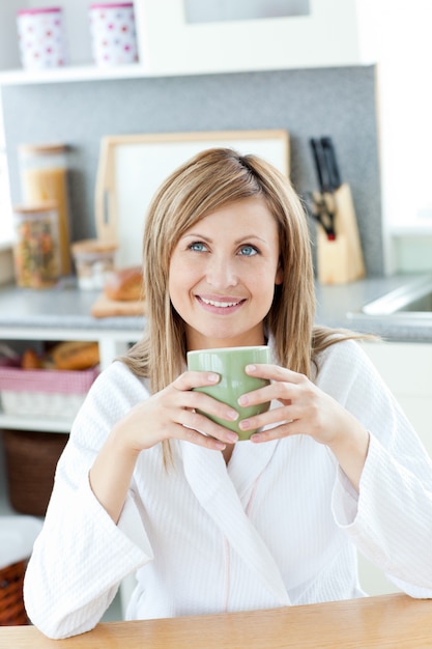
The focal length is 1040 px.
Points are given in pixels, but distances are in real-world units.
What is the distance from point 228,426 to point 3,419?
1875 mm

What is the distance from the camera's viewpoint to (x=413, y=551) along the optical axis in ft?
4.33

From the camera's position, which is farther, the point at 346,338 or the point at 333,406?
the point at 346,338

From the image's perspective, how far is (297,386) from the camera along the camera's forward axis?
47.0 inches

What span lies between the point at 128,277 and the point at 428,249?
887 millimetres

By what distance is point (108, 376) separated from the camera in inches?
61.1

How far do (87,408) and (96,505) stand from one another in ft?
0.81

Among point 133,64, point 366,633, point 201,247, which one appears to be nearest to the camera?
point 366,633

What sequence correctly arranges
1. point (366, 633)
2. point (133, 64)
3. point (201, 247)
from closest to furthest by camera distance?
point (366, 633)
point (201, 247)
point (133, 64)

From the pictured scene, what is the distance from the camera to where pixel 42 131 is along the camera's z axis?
339 centimetres

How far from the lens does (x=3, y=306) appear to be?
9.71 ft

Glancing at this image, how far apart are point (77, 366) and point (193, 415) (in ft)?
5.61

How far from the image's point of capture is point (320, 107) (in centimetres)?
301

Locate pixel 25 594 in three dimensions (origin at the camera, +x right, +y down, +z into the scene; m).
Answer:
(-0.24, 0.35, 1.34)

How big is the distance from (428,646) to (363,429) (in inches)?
11.2

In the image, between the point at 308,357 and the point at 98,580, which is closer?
the point at 98,580

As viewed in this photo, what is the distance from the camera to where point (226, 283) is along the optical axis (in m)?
1.39

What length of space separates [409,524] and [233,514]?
25 centimetres

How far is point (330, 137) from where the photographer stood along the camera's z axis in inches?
119

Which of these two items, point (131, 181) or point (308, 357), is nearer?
point (308, 357)

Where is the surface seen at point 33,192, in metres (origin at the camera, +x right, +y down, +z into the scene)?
(-0.58, -0.42, 3.32)

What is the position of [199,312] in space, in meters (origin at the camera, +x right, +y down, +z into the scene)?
(-0.02, -0.02, 1.43)

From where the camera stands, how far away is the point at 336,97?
2.99 metres
